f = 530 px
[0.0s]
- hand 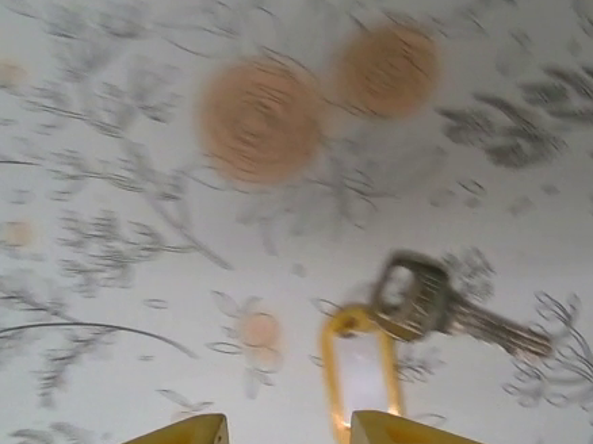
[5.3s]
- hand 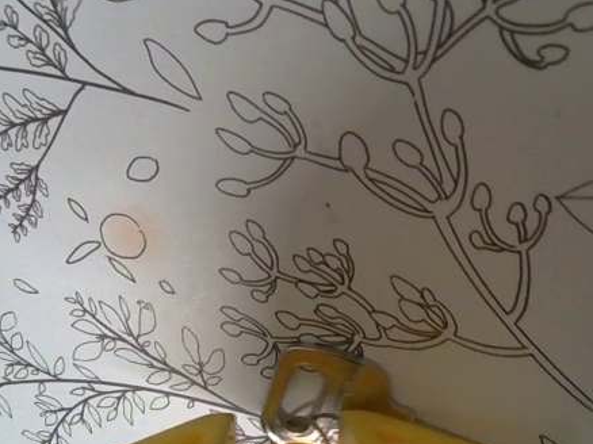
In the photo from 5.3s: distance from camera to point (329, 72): 7.3 centimeters
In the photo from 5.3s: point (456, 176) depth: 7.3 centimeters
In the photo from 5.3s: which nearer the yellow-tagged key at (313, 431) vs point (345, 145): point (345, 145)
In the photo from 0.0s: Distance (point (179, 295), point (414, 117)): 9.3 centimeters
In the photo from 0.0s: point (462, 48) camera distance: 15.1 centimeters
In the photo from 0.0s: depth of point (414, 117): 15.5 centimeters
